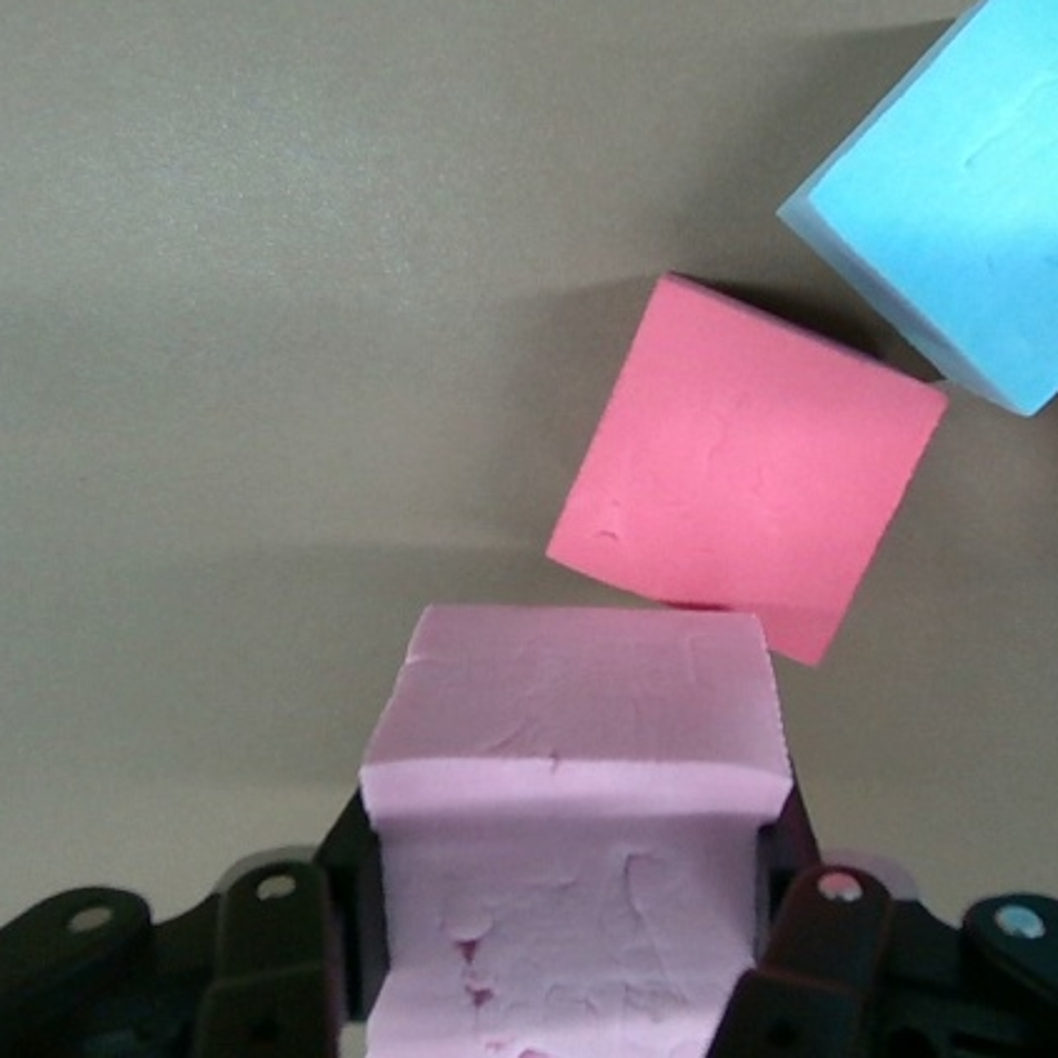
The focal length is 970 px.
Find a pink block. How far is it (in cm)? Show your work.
Pixel: (754, 456)
Edges: (607, 414), (882, 532)
Span in pixels = sqrt((882 - 607)^2 + (532 - 414)^2) = 299 px
Actual span: about 5.8 cm
Depth = focal length * actual span / span in pixels = 970 * 5.8 / 299 = 18.8 cm
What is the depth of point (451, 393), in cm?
24.7
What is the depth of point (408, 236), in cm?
23.9
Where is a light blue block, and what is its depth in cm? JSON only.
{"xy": [1039, 181], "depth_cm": 17.4}
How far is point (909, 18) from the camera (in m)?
0.22
